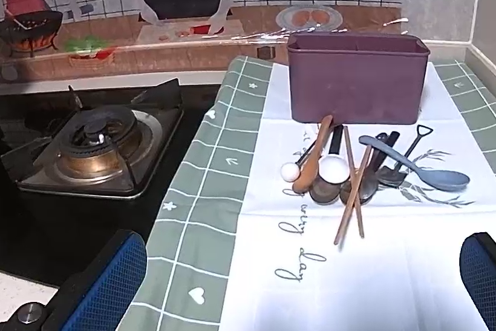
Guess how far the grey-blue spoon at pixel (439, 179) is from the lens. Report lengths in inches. The camera is 16.0 inches from the grey-blue spoon at pixel (439, 179).
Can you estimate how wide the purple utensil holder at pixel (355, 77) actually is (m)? 0.181 meters wide.
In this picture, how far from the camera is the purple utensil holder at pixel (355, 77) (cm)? I'd estimate 48.4 centimeters.
